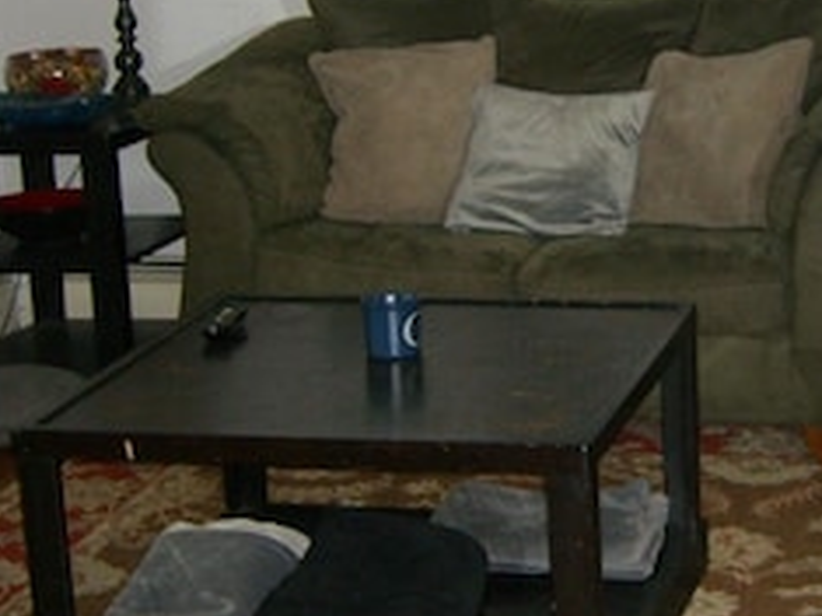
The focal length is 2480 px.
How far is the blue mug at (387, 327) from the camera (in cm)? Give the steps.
Endpoints: (391, 291), (391, 364)
Physical span ≈ 12.2 cm
Apparent span = 364 - 291 = 73 px
Distance = focal length × physical span / apparent span = 2480 × 12.2 / 73 = 414.5 cm
